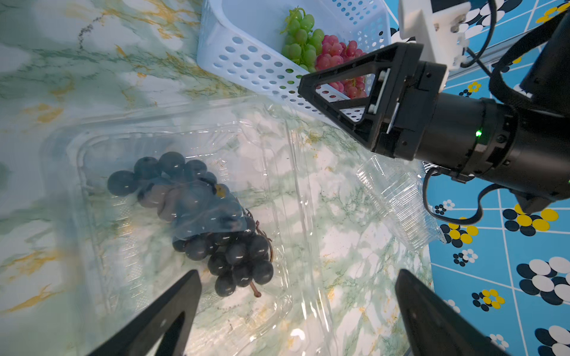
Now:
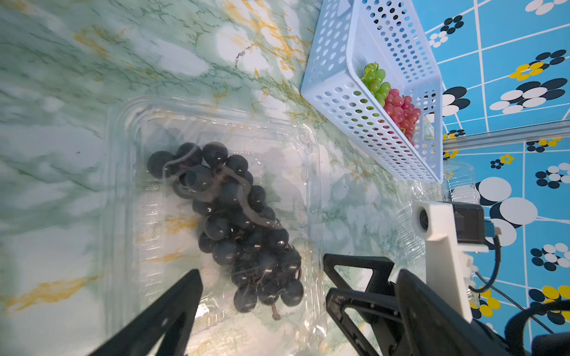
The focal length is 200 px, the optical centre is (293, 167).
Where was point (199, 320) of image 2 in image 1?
hidden
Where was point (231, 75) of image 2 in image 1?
[75, 60]
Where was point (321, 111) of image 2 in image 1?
[233, 81]
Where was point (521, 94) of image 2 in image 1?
[478, 12]
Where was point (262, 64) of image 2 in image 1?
[127, 37]
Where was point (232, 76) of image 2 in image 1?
[79, 61]
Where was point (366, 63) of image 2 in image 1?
[292, 10]
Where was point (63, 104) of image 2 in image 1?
out of view
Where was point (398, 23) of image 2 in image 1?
out of view
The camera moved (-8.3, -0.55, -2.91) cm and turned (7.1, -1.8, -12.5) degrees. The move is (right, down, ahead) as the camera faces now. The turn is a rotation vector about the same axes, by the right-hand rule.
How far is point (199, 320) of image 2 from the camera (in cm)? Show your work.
Same point in image 1: hidden, so can't triangulate
Depth by eye ≈ 16.3 cm
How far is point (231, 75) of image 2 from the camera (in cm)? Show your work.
Same point in image 1: (75, 60)
Lens distortion: small, but non-square pixels can throw off triangulation
Depth by eye ≈ 19.9 cm
